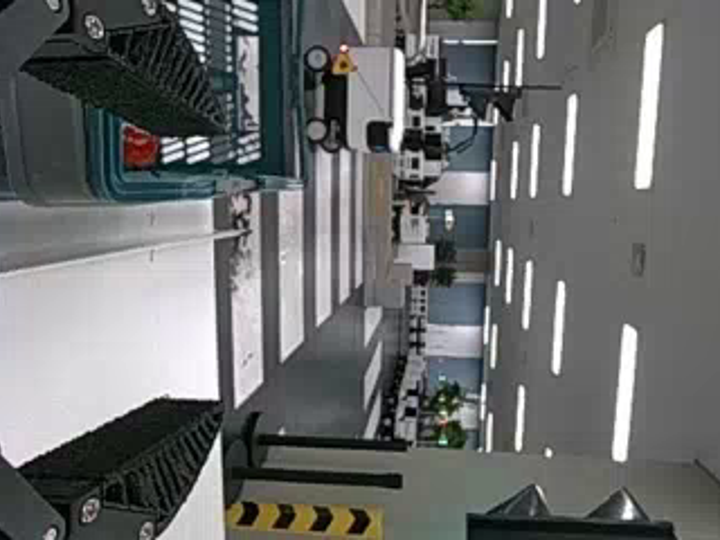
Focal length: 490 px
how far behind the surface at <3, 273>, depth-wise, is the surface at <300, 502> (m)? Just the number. 2.2
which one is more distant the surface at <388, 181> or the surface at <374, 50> surface at <388, 181>
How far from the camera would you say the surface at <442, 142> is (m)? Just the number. 9.3
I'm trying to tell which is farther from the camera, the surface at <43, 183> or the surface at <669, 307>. surface at <669, 307>
